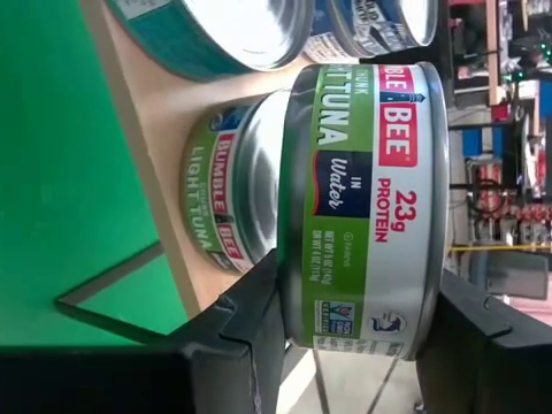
Which vertical line of a 3x3 composition grid lies closer to the green-labelled tuna tin at pixel (363,197): right or left?
Options: left | right

right

Which side, left or right, should the arm veer to deliberately nudge the green-labelled tuna tin at pixel (363,197)?
Options: left | right

right

